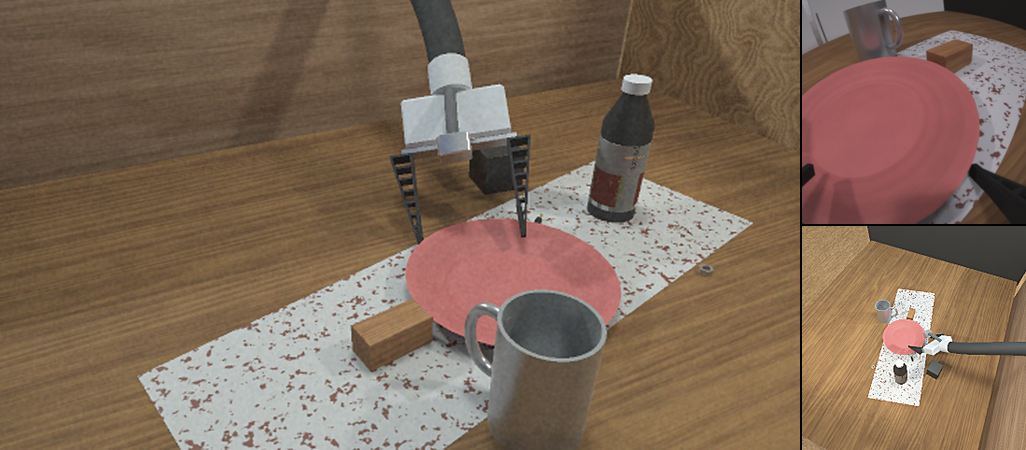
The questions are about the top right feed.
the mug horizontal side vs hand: Left.
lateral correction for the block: Right 6.9 centimeters.
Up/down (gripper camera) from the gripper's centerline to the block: Up.
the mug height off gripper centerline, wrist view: Up 15.9 centimeters.
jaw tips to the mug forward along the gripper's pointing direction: 12.2 centimeters.
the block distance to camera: 15.3 centimeters.
